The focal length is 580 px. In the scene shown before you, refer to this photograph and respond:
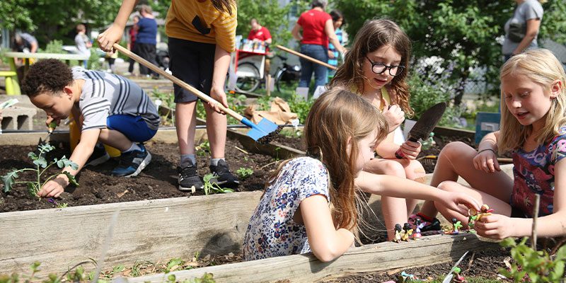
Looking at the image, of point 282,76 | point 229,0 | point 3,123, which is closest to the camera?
point 229,0

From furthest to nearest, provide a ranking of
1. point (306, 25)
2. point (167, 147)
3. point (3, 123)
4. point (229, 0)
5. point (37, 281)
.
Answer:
1. point (306, 25)
2. point (3, 123)
3. point (167, 147)
4. point (229, 0)
5. point (37, 281)

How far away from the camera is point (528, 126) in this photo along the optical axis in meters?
2.81

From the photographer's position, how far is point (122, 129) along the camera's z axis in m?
3.74

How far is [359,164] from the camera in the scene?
2.21 m

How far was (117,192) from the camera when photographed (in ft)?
10.7

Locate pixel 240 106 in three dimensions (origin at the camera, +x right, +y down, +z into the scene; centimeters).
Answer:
(-49, -41, 676)

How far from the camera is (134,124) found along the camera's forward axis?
3.81 metres

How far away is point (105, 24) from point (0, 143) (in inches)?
947

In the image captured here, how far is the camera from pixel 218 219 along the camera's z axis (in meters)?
2.80

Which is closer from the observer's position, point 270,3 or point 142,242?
point 142,242

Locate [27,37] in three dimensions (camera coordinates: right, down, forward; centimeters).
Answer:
(-654, -266, 1484)

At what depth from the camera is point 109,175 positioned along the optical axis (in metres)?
3.62

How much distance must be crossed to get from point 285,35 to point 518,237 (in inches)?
655

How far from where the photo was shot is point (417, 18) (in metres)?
9.38

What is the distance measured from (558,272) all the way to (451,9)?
27.2ft

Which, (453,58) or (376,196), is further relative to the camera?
(453,58)

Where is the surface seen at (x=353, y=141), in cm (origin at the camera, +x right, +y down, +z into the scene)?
(26, 0, 216)

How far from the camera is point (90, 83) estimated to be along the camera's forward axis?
3545mm

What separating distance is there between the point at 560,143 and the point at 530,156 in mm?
209

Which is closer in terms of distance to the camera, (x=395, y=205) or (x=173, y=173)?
(x=395, y=205)

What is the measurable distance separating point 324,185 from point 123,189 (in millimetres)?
1619

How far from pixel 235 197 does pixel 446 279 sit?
3.81 ft
